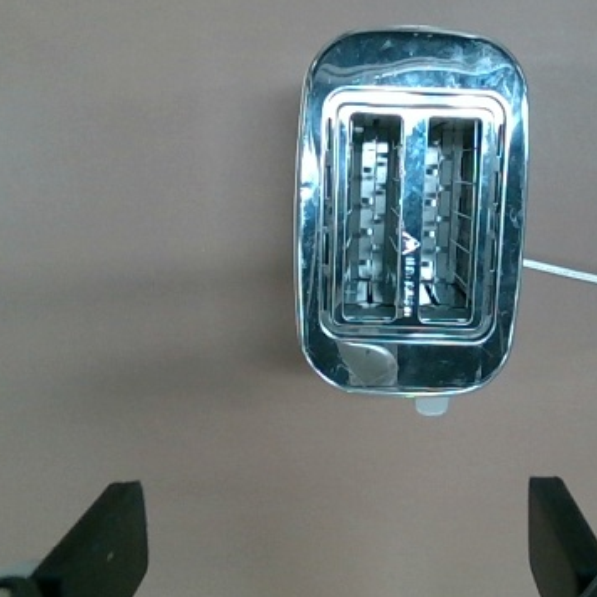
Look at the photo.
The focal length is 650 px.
Input: You're trying to reach the toaster. Move left or right?
Output: right
Input: 8.8 in forward along the gripper axis — would that still leave it short of the toaster? True or false?
Output: true
